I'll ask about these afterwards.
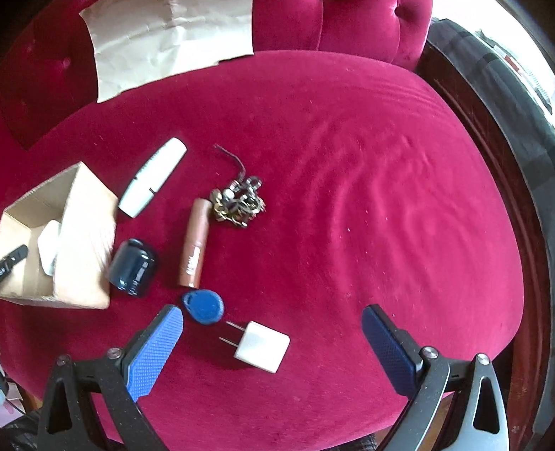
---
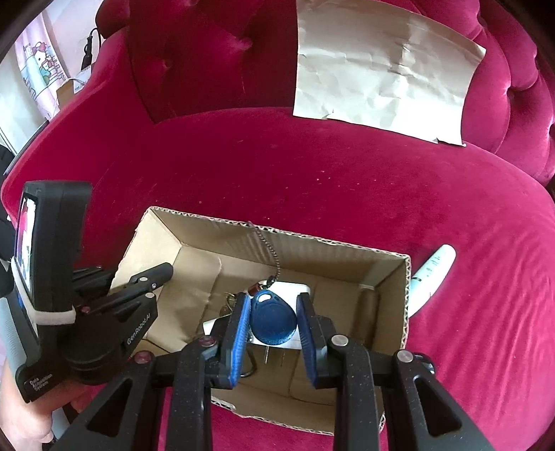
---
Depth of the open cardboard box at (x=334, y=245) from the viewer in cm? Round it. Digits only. 14
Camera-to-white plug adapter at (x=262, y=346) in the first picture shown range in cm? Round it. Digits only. 13
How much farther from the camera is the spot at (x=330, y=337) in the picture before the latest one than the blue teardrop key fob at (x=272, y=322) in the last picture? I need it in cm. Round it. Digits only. 5
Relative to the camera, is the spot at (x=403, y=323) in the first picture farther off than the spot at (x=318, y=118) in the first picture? no
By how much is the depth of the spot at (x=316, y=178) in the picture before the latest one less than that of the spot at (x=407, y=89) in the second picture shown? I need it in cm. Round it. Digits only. 6
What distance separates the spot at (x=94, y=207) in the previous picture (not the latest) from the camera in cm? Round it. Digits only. 14
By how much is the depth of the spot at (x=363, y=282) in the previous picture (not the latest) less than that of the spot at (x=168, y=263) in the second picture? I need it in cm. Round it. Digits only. 3
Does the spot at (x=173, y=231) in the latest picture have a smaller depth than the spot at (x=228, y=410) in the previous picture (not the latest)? no
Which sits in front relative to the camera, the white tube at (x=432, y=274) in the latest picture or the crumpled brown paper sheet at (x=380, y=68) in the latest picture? white tube
